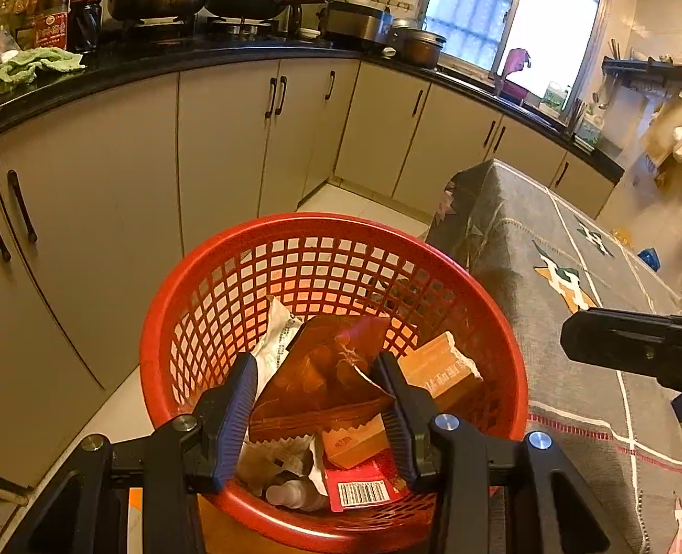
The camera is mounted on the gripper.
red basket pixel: (224, 290)
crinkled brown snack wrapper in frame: Yep.
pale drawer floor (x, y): Not in view.
